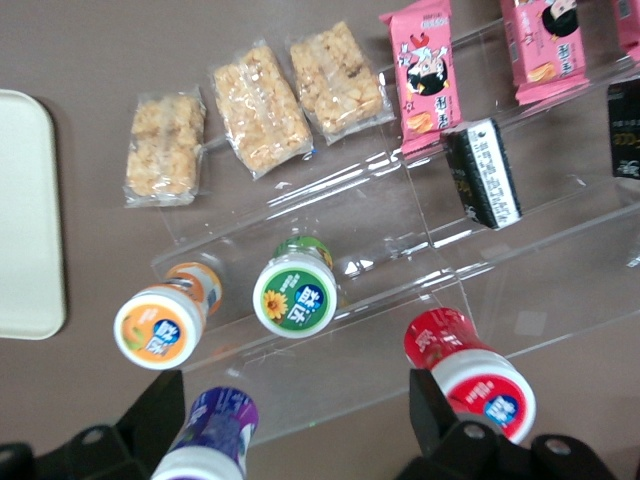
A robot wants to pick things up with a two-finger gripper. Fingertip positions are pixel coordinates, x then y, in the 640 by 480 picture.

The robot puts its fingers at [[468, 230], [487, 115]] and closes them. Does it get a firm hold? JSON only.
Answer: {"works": true}

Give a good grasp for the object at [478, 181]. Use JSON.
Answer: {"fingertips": [[427, 146], [521, 193]]}

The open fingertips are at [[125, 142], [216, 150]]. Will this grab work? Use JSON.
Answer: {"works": true}

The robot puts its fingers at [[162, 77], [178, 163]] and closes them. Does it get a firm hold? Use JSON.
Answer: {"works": false, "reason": "finger_hits_object"}

